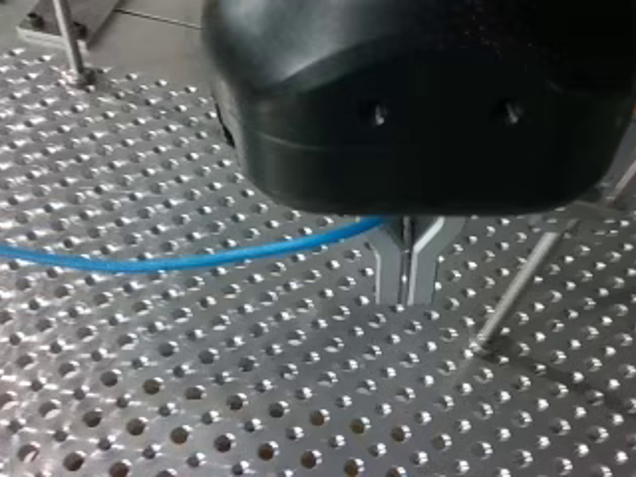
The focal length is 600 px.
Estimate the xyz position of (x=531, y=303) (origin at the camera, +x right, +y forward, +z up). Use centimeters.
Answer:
(12.4, 34.4, -3.8)

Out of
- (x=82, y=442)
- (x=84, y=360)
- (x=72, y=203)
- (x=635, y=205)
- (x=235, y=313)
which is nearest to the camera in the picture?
(x=82, y=442)

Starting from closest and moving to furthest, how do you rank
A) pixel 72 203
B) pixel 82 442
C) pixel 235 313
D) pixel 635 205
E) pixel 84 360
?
pixel 82 442, pixel 84 360, pixel 235 313, pixel 72 203, pixel 635 205

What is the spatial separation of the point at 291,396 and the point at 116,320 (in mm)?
100

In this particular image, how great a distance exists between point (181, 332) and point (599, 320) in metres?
0.236

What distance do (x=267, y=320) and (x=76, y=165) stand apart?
0.507ft

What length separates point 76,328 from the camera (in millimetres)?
313

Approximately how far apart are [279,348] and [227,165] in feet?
0.431

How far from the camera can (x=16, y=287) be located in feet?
1.066

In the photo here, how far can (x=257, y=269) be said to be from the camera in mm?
342

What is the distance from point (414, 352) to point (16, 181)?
24.8 cm

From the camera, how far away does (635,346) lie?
33.2 centimetres

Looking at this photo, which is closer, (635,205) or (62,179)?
(62,179)

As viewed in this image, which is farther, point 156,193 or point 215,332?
point 156,193

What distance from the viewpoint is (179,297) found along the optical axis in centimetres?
32.8

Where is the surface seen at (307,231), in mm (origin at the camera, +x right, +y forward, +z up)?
(-6, 362, 4)

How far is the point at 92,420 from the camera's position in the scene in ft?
0.949

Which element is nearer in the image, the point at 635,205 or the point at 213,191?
the point at 213,191

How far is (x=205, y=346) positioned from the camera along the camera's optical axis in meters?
0.311

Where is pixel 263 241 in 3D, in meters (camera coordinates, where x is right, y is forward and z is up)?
(-0.032, 0.354, -0.002)

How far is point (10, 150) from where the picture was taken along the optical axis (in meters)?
0.377

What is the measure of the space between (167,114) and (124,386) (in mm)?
190

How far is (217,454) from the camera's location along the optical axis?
0.279 metres
